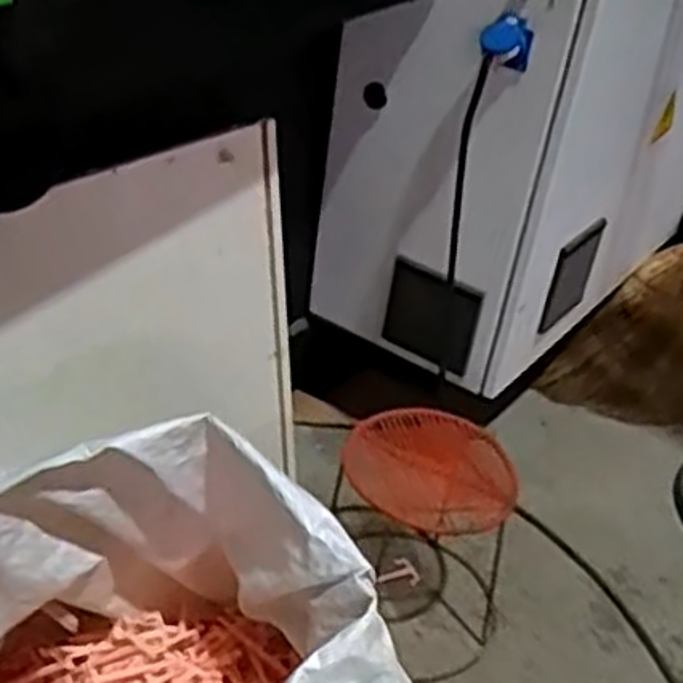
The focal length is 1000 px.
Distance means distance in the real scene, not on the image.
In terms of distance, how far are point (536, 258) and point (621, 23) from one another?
0.314 metres

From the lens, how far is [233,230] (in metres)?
1.233

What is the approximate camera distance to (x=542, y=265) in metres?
1.418

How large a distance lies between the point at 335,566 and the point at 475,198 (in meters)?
0.691

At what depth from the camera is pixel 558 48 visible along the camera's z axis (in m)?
1.226

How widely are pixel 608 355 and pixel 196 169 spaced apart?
38.24 inches

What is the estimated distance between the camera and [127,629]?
1.001 meters

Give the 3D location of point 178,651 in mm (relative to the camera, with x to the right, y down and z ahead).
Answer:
(-168, 320, 1009)

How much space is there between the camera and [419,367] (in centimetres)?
154.7

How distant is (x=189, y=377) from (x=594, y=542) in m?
0.683

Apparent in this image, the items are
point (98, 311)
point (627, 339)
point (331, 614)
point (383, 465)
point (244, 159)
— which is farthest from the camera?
point (627, 339)

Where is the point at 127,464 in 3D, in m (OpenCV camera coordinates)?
(-0.179, 0.103, 0.831)

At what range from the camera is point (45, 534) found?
2.885 ft

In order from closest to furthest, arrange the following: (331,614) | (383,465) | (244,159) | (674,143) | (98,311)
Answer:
(331,614) → (98,311) → (244,159) → (383,465) → (674,143)

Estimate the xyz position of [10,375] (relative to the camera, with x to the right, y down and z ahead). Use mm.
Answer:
(-350, 37, 1054)

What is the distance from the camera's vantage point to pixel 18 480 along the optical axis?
0.801 m

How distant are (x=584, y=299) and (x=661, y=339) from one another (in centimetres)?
34.8

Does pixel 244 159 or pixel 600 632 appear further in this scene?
pixel 600 632

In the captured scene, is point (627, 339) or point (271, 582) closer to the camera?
point (271, 582)

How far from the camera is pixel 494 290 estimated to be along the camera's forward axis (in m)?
1.397

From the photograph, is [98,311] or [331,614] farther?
[98,311]

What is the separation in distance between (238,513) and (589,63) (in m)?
0.713

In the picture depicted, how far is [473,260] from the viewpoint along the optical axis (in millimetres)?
1385
